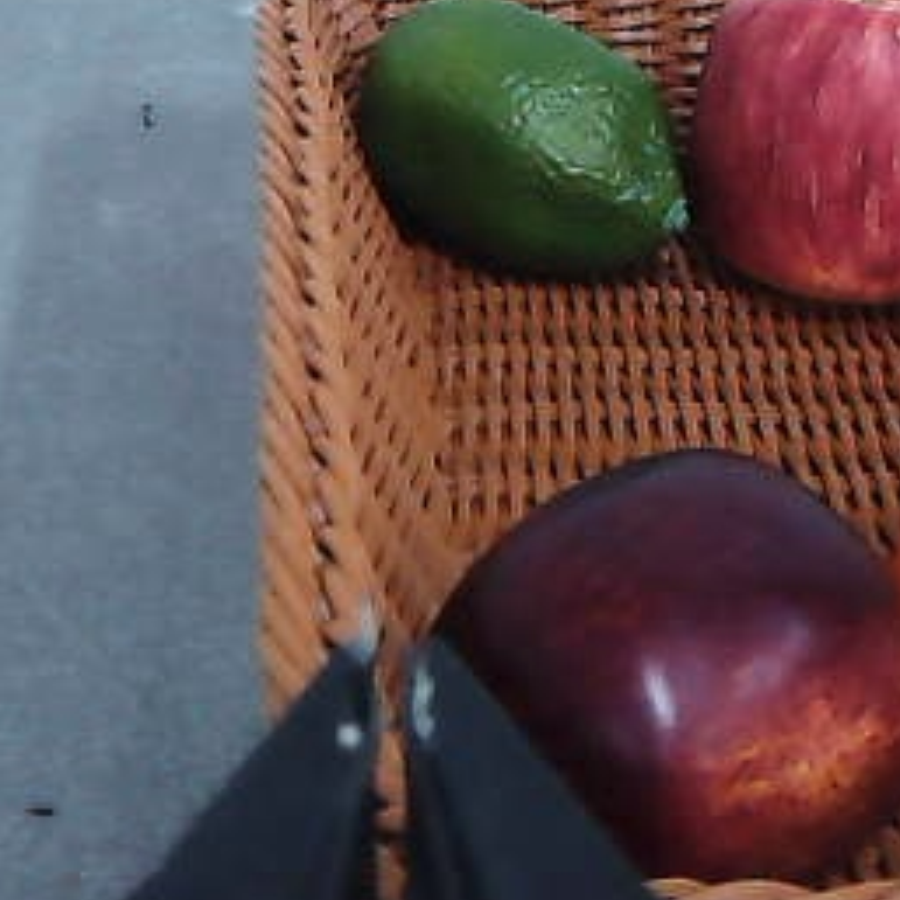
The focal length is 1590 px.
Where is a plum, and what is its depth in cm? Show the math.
Position in the image: (695, 660)
Edges: (570, 492), (864, 835)
Apparent size = sqrt((864 - 570)**2 + (835 - 492)**2) = 452 px
Actual size ~ 5.7 cm
Distance from the camera = focal length * actual size / apparent size = 1590 * 5.7 / 452 = 20.1 cm
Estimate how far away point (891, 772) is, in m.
0.206
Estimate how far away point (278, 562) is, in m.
0.213
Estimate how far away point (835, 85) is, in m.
0.332
